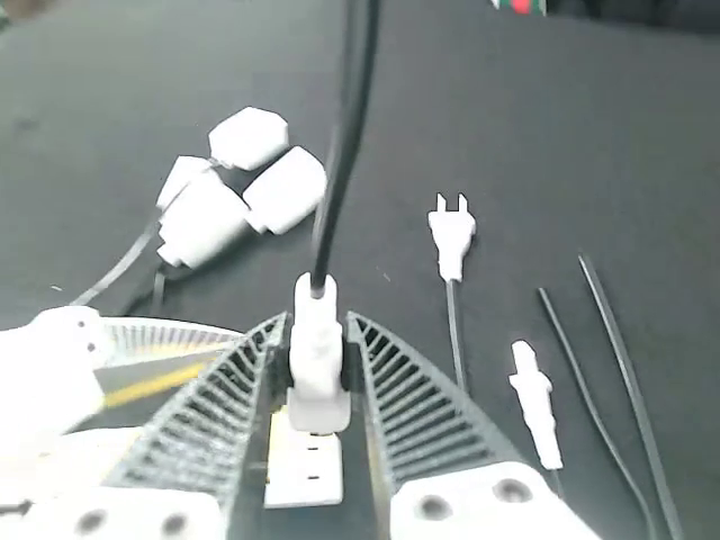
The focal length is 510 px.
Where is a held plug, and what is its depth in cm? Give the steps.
Position in the image: (316, 366)
Edge pixels: (289, 353), (342, 353)
Apparent size = 342 - 289 = 53 px
Physical size: about 1.2 cm
Distance = focal length * physical size / apparent size = 510 * 1.2 / 53 = 11.5 cm
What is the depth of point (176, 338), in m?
0.186
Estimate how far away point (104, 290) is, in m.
0.322
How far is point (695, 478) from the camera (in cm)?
20.7
